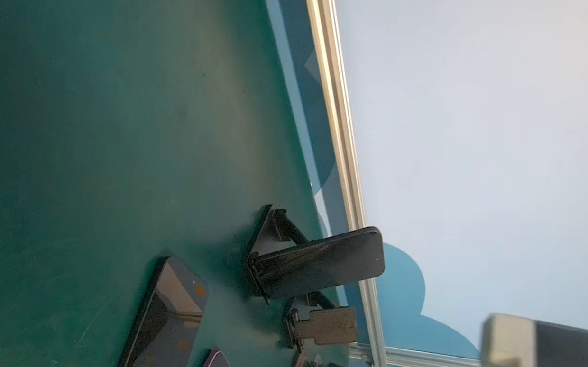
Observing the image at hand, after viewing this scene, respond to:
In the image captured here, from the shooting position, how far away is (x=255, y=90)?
0.44 meters

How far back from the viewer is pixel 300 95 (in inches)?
21.63

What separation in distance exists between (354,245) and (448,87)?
0.920 ft

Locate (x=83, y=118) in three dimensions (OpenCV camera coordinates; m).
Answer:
(-0.141, -0.042, 0.197)

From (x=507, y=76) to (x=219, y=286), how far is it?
44.7 cm

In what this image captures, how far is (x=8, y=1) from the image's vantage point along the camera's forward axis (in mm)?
162

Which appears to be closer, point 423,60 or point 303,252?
point 303,252

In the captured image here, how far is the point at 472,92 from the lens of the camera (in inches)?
20.46

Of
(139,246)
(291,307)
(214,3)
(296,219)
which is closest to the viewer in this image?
(139,246)

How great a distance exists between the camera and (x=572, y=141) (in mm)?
531

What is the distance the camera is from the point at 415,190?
62.2cm

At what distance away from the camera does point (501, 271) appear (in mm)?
676

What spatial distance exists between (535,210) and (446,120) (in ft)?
0.68

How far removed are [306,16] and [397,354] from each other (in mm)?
803

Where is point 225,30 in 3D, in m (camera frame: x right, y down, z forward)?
(-0.082, -0.160, 0.380)

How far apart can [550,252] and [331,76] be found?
47.0 centimetres

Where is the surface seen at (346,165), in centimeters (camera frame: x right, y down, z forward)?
(7.9, -2.2, 57.1)

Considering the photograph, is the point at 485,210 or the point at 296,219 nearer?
the point at 296,219

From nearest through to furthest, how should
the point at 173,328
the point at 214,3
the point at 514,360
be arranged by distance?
the point at 514,360
the point at 173,328
the point at 214,3

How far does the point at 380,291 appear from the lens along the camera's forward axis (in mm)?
783

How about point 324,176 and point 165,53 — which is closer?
point 165,53

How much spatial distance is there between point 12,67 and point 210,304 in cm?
24.5

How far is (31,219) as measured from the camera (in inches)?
6.15
